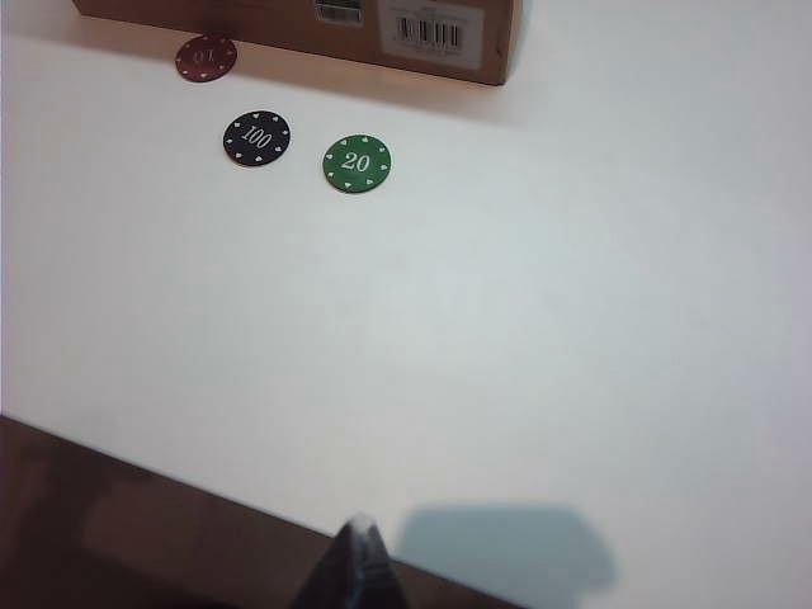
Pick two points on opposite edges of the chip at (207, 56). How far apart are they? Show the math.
Physical size ≈ 3.9 cm
Opposite edges: (181, 75), (231, 41)
Size in the image = √((231 − 181)² + (75 − 41)²) = 60 px
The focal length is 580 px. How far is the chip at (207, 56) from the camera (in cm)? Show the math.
Depth = focal length × physical size ÷ size in the image = 580 × 3.9 ÷ 60 = 37.7 cm
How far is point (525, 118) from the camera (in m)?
0.333
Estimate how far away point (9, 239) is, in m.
0.319
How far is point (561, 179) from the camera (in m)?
0.314
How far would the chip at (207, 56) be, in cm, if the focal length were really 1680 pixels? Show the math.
Depth = focal length × physical size ÷ size in the image = 1680 × 3.9 ÷ 60 = 109.2 cm
